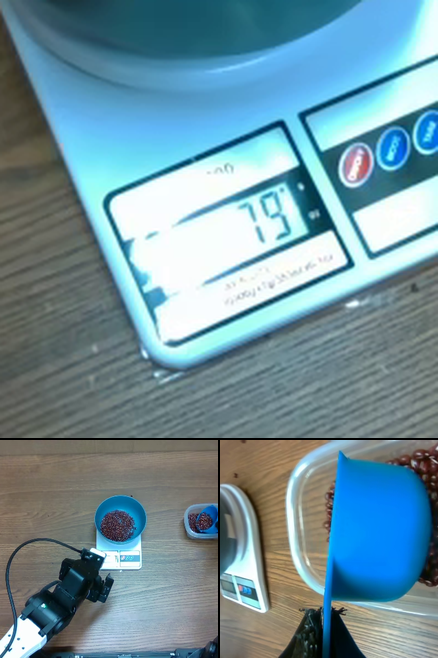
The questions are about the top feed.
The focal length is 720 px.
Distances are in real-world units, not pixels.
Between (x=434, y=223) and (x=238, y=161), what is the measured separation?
6.9 centimetres

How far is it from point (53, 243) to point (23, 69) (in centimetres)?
7.3

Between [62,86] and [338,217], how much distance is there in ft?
0.34

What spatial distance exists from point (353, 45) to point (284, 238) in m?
0.07

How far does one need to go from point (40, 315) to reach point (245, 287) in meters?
0.07

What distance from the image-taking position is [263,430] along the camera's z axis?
233mm

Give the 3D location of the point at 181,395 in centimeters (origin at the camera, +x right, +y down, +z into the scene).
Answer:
(-1.3, 5.9, 23.6)

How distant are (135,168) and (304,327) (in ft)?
0.26

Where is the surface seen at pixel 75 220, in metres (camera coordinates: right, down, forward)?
(-0.052, 0.001, 0.257)

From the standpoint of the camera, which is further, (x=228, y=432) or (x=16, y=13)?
(x=16, y=13)

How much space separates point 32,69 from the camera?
0.25 meters

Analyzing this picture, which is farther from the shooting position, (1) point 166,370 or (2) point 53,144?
(2) point 53,144

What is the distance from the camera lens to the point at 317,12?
8.15 inches

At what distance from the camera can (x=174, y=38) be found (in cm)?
20.6

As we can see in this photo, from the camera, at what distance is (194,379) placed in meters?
0.24

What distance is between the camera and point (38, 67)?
0.25 meters

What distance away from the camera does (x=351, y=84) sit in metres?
0.25

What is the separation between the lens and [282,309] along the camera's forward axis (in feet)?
0.76

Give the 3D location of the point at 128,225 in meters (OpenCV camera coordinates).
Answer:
(-0.030, 0.002, 0.237)

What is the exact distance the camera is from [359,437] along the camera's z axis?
0.23 meters

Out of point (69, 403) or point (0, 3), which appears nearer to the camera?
point (69, 403)
